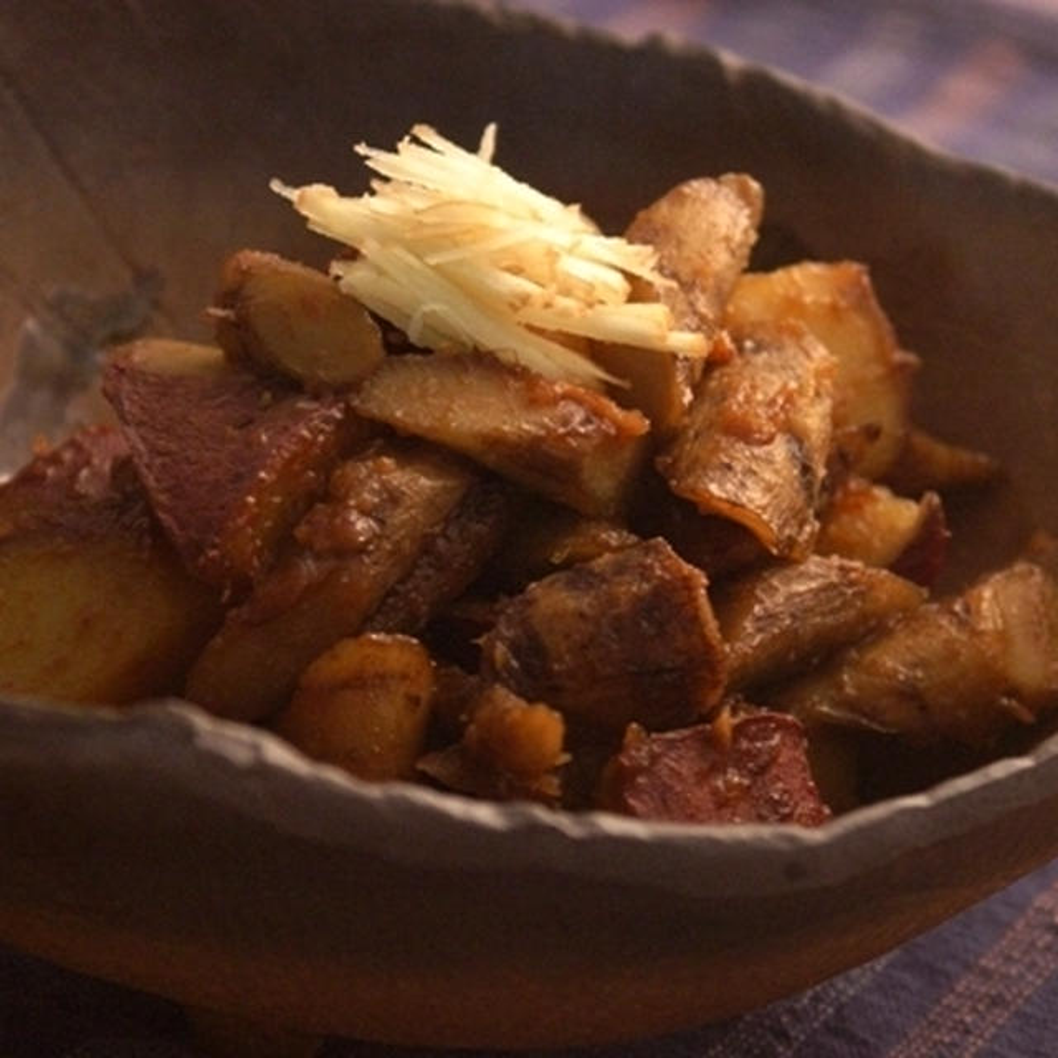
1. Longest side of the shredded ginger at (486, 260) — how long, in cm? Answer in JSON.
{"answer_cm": 5.3}
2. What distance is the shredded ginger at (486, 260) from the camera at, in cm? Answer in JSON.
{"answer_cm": 39.1}
